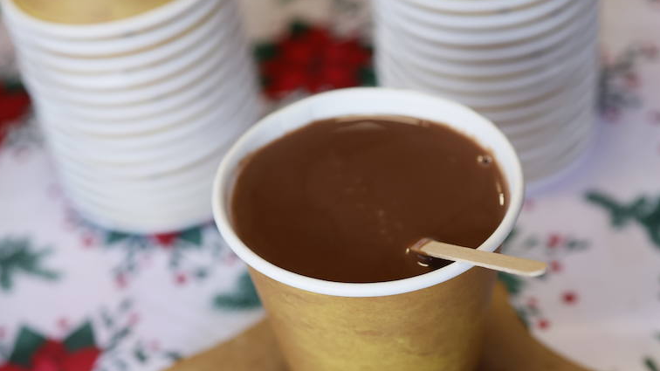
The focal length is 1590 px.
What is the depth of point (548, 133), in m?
0.51
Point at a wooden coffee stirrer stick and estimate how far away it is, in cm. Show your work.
Location: (480, 258)
Edges: (411, 243), (546, 271)
Size in the image = √((546 - 411)² + (271 - 243)²) = 138 px
Real size ≈ 3.3 cm
Depth = focal length · real size / size in the image = 1590 · 3.3 / 138 = 38.0 cm
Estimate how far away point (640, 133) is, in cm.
54.6
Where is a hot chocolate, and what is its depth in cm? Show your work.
Location: (365, 197)
Edges: (230, 209), (504, 182)
Size in the image = √((504 - 230)² + (209 - 182)²) = 275 px
Real size ≈ 7.2 cm
Depth = focal length · real size / size in the image = 1590 · 7.2 / 275 = 41.6 cm
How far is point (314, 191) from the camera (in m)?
0.42
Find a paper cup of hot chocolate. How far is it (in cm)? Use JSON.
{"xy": [375, 320], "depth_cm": 39.5}
